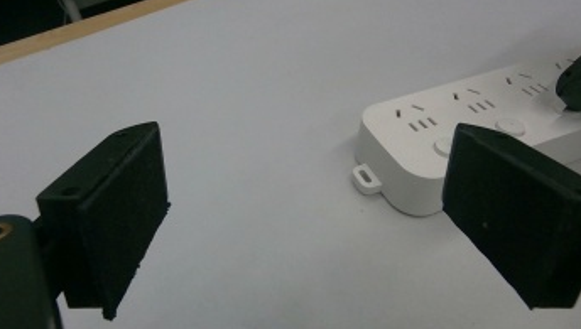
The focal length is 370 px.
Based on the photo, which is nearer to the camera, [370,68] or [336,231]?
[336,231]

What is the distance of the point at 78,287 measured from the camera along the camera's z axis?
73 mm

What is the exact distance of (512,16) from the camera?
0.385 meters

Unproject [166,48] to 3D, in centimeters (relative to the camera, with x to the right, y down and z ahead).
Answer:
(-12.7, -11.9, 36.9)

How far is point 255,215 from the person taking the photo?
0.217 meters

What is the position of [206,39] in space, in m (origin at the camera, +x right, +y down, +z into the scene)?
(-0.088, -0.131, 0.379)

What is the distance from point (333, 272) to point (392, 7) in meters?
0.336

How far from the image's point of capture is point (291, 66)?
334mm

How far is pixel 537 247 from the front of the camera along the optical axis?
7.5 centimetres

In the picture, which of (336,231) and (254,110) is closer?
(336,231)

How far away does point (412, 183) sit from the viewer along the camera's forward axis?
7.66 inches

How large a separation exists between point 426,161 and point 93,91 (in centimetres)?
28.3

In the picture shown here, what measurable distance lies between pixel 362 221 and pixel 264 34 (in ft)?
0.819

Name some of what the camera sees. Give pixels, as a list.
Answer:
- strip (461, 117)

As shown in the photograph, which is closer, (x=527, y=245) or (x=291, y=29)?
(x=527, y=245)

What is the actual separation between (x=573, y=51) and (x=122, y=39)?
0.408m

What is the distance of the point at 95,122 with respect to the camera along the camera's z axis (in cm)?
28.7

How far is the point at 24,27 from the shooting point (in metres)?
1.441
